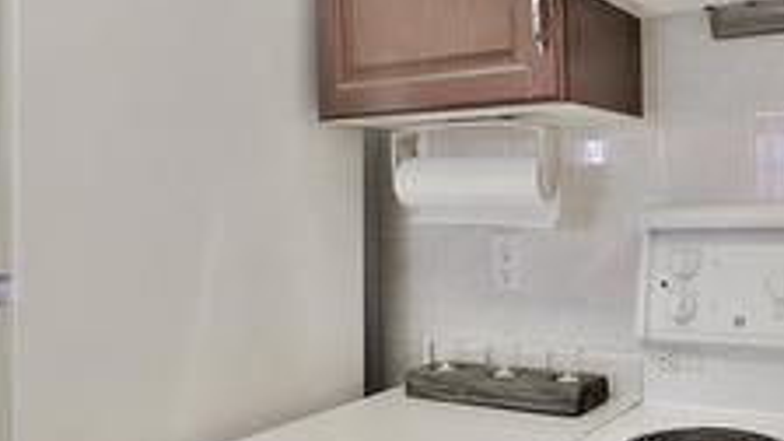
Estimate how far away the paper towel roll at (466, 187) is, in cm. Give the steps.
Endpoints: (395, 193), (556, 194)
Actual size ≈ 29.5 cm
Apparent size = √((556 - 395)² + (194 - 193)²) = 161 px
Focal length ≈ 830 px
Depth = focal length · actual size / apparent size = 830 · 29.5 / 161 = 152.1 cm
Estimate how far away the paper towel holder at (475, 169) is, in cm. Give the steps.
Endpoints: (390, 170), (559, 170)
Actual size ≈ 30.4 cm
Apparent size = 559 - 390 = 169 px
Depth = focal length · actual size / apparent size = 830 · 30.4 / 169 = 149.3 cm
